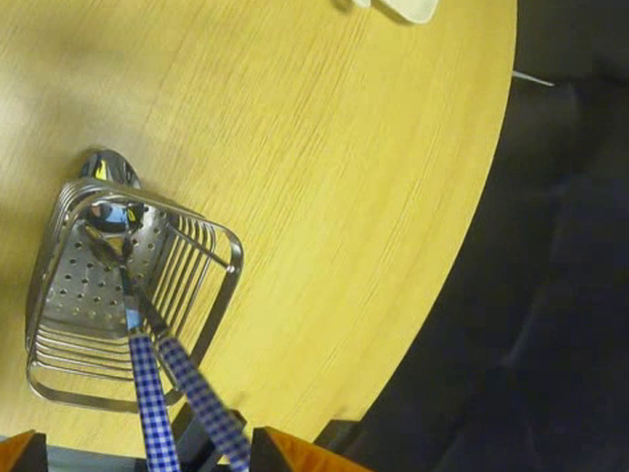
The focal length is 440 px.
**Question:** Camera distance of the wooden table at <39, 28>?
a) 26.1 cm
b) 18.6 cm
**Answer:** b

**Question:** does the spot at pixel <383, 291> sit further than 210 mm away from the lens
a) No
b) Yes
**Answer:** b

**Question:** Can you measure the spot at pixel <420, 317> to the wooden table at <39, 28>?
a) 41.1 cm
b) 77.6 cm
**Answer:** a

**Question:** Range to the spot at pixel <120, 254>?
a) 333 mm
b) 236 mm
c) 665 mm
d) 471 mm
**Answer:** b

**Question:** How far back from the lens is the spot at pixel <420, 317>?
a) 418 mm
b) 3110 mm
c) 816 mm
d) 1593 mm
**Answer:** a

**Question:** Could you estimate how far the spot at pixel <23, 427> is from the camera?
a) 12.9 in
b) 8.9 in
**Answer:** b

